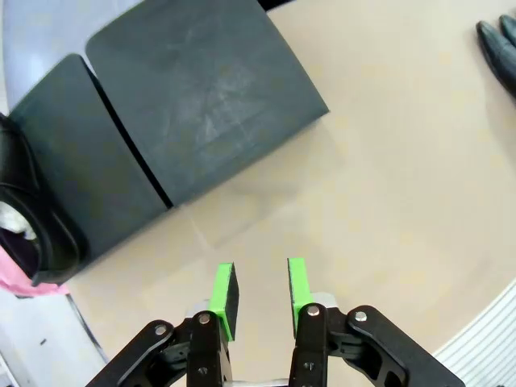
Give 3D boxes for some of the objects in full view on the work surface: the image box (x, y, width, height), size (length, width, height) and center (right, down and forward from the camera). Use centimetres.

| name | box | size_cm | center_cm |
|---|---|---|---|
| dark gray box | [10, 55, 157, 205] | [23.6, 13.2, 12.1] | [-22.3, -4.7, 34.4] |

